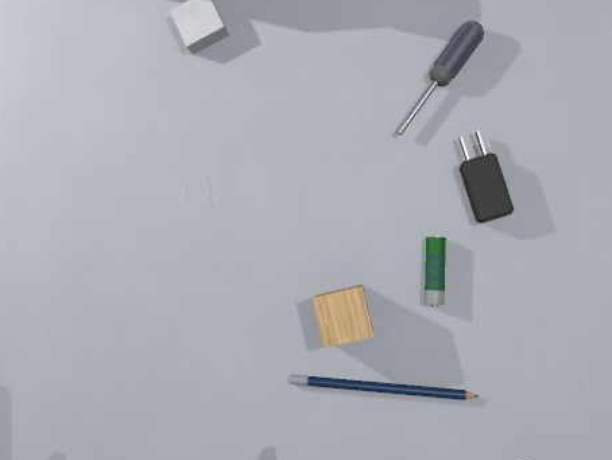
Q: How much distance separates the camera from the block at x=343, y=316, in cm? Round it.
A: 40 cm
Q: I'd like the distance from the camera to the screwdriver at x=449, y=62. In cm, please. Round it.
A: 42 cm
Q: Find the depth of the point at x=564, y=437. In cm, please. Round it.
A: 41 cm
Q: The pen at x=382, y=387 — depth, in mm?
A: 421 mm
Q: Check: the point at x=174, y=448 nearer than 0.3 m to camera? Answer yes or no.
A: No
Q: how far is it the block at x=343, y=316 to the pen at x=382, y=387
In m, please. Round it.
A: 0.07 m
